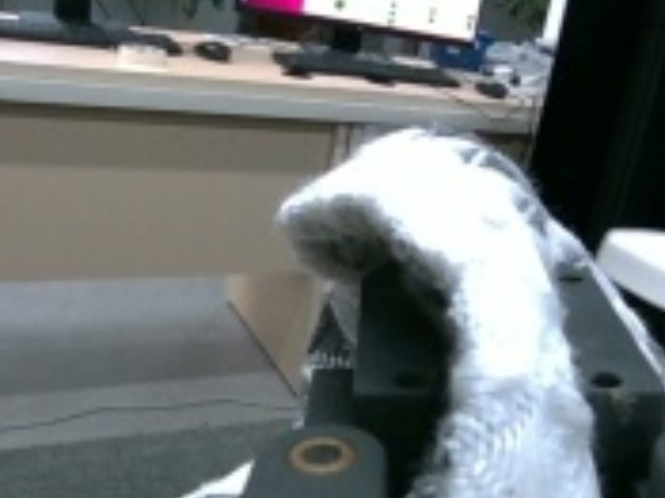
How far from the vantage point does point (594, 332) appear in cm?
8.9

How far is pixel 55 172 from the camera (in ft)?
5.00

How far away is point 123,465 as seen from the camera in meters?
1.66

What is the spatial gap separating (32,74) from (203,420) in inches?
32.44

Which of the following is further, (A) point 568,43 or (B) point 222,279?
(B) point 222,279

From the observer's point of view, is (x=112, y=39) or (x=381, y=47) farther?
(x=381, y=47)

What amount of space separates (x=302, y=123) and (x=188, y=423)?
0.70 meters

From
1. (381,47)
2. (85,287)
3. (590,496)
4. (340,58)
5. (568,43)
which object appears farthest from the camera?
(85,287)

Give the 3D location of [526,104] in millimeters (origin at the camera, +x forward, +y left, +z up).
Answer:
(1886, -450, 334)

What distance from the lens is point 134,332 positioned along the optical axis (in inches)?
86.17

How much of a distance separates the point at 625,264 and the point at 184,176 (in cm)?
152.1

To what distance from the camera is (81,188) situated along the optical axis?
155.5 cm

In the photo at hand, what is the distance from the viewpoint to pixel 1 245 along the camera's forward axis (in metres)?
1.54

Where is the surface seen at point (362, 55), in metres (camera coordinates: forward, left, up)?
(2.105, -0.080, 0.491)

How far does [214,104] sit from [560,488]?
5.082 feet

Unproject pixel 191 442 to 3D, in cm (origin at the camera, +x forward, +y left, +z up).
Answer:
(176.6, 29.4, -41.0)

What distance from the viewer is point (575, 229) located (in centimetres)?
166.3

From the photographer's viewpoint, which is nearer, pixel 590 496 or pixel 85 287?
pixel 590 496

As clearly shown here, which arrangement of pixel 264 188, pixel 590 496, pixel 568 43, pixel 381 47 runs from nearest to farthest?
pixel 590 496, pixel 568 43, pixel 264 188, pixel 381 47

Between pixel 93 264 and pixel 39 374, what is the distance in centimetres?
44.5

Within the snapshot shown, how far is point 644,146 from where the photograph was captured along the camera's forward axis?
5.010 feet

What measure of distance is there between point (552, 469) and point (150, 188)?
158.9 centimetres

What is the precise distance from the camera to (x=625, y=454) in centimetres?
7.8
